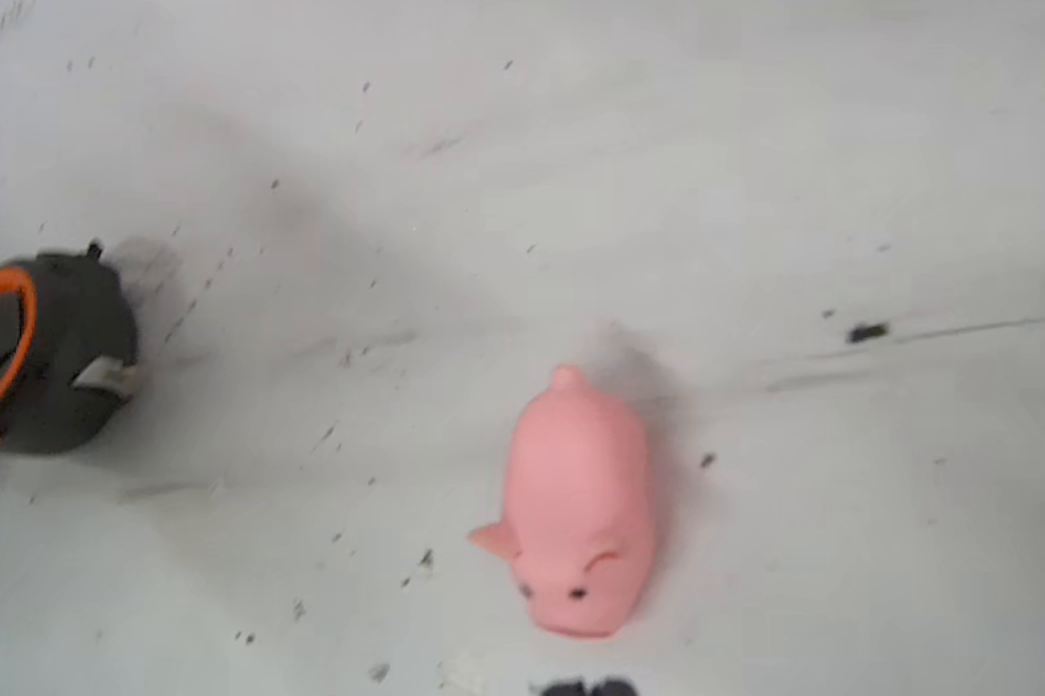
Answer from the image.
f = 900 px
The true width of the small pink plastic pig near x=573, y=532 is 3.1 centimetres.
